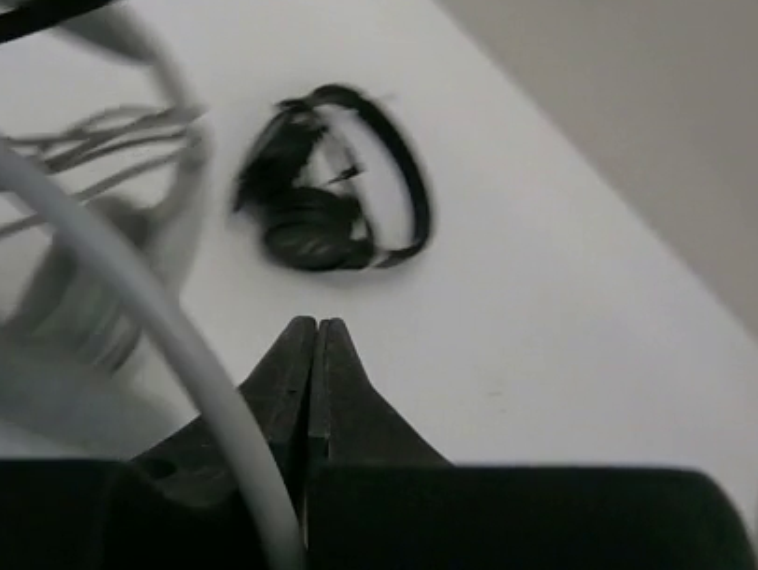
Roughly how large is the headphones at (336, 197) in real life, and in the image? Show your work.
Real span ≈ 13.8 cm
Endpoints: (275, 117), (390, 266)
Span in the image = √((390 − 275)² + (266 − 117)²) = 188 px
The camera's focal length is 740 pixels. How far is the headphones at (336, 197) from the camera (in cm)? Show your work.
Distance = focal length × real span / span in the image = 740 × 13.8 / 188 = 54.3 cm
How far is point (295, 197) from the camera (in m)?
0.51
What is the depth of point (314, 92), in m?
0.57
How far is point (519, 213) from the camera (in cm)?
68.2
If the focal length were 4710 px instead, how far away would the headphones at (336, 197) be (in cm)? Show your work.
Distance = focal length × real span / span in the image = 4710 × 13.8 / 188 = 345.7 cm
